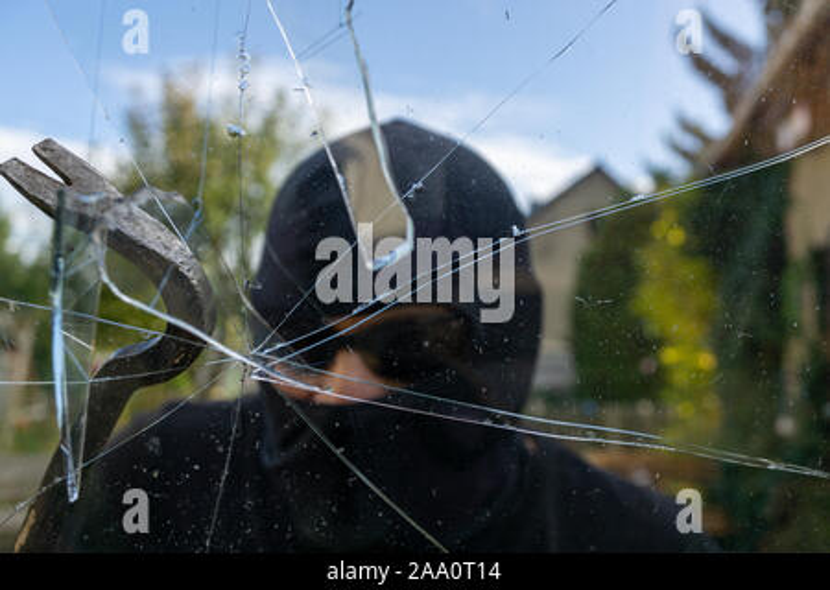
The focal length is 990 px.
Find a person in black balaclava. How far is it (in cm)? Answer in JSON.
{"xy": [393, 410], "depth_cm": 72.9}
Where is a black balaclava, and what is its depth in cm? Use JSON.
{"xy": [388, 437], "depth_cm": 73.0}
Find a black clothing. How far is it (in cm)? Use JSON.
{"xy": [264, 496], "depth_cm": 74.8}
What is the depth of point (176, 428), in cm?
74.3
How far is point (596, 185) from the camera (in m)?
0.754
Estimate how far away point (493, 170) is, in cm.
74.0
